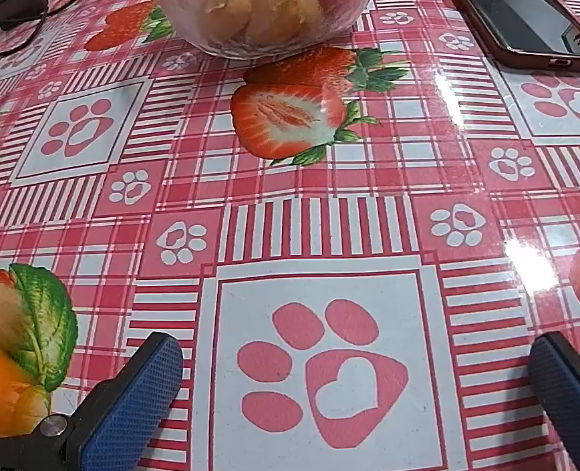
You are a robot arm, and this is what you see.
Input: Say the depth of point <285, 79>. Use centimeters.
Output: 19 cm
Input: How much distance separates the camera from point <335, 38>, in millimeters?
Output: 206 mm
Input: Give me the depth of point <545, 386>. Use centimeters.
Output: 9 cm
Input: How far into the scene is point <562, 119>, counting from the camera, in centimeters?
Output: 15 cm
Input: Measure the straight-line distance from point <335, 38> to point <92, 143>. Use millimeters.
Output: 139 mm
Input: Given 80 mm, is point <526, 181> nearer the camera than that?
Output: no
